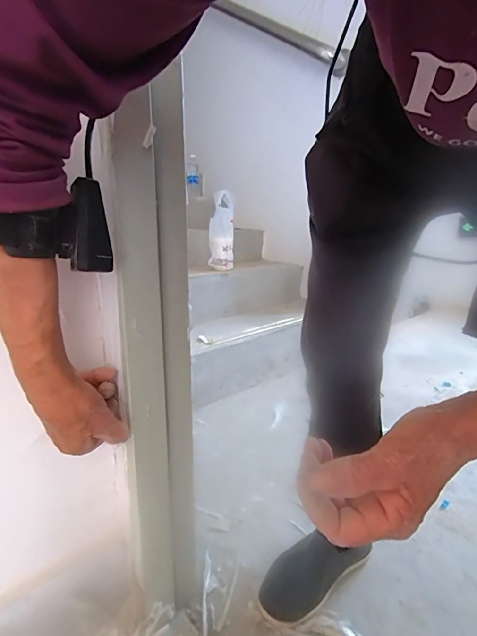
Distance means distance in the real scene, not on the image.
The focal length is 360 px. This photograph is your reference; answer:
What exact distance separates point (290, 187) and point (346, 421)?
5.591 ft

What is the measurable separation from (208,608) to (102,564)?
19.9 cm

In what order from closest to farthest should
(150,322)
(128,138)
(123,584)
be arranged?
1. (128,138)
2. (150,322)
3. (123,584)

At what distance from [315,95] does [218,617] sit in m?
2.038

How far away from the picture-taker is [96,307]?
37.3 centimetres

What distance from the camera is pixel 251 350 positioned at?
126.3 cm

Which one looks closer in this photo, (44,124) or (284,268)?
(44,124)

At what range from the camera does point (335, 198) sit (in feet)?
1.475

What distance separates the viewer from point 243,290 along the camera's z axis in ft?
5.147

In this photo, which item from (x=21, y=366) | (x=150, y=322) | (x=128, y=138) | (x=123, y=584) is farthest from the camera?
(x=123, y=584)

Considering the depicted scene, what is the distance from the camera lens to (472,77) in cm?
19.9

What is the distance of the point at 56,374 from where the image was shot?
272mm

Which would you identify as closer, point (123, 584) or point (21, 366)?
point (21, 366)

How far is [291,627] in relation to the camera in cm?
48.1

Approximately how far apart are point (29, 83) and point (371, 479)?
0.919 feet

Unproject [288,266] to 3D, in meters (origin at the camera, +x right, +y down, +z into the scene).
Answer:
(0.248, -0.254, 1.778)

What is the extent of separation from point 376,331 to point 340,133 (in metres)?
0.241

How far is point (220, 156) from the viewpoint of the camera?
168.0 centimetres

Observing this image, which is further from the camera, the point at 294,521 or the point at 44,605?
the point at 294,521

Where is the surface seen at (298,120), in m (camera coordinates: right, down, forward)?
(0.304, -0.996, 1.825)

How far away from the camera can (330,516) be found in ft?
0.740

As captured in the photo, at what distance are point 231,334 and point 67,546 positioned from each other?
858 millimetres

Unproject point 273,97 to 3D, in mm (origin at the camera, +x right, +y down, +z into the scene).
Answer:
(163, -1038, 1702)
